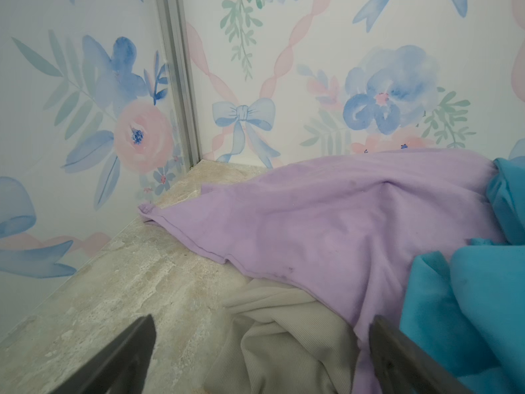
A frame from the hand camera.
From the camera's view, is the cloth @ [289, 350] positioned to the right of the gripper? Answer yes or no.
Yes.

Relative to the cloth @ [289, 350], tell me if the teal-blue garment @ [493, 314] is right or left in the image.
Right.

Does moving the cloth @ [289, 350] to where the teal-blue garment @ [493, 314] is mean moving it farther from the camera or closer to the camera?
Closer.

